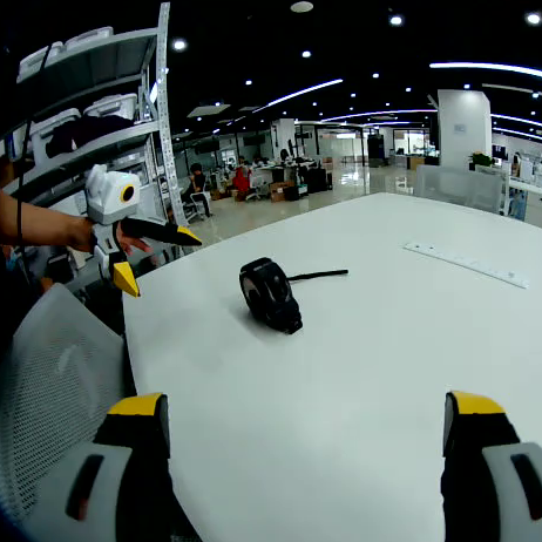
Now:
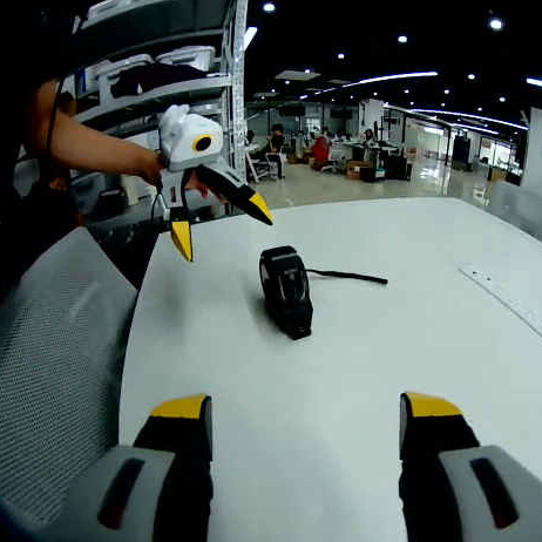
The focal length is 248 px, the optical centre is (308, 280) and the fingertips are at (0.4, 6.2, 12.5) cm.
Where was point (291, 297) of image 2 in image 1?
[279, 297]
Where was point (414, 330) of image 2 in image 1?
[385, 300]
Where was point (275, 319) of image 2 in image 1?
[266, 322]
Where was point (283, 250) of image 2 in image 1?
[260, 261]
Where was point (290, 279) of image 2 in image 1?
[275, 282]
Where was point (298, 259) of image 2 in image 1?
[275, 265]
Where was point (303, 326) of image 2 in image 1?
[295, 319]
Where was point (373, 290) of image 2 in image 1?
[340, 281]
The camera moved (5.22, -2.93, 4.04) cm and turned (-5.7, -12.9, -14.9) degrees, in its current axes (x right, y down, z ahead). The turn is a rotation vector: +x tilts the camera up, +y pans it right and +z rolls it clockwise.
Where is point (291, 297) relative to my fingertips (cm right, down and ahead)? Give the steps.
Match in image 1: (279, 297)
Lens distortion: small
Corrected for the turn = (279, 297) rotated by (5.7, 12.9, 14.9) degrees = (334, 272)
Disparity in x = 334 − 291 = 43 px
Pixels from centre = 334 − 308 = 26 px
Depth = (focal length × move right − pixels from centre × move ahead) ÷ disparity = (248 × 5.22 − 26 × 4.04) ÷ 43 = (1294.56 − 105.04) ÷ 43 = 1189.52 ÷ 43 = 27.7 cm
Right of the camera = (x − centre x) × depth ÷ focal length = (291 − 308) × 27.7 ÷ 248 = -1.9 cm
Down from the camera = (y − centre y) × depth ÷ focal length = (297 − 280) × 27.7 ÷ 248 = 1.9 cm
From the fingertips = (right, down, depth) − fingertips = (-1.9, 1.9, 27.7) − (0.4, 6.2, 12.5) = (-2.3, -4.3, 15.2) cm
If I closed now, would that point be between the fingertips? no
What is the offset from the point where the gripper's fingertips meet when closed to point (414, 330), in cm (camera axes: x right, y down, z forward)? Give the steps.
Match in image 1: (385, 300)
Lens distortion: too large to triangulate
Depth by eye ≈ 29.9 cm
Right of the camera ≈ 13.9 cm
Down from the camera ≈ 6.6 cm
From the fingertips = (right, down, depth) − fingertips = (13.9, 6.6, 29.9) − (0.4, 6.2, 12.5) = (13.5, 0.4, 17.4) cm
If I closed now, would that point be between the fingertips? no
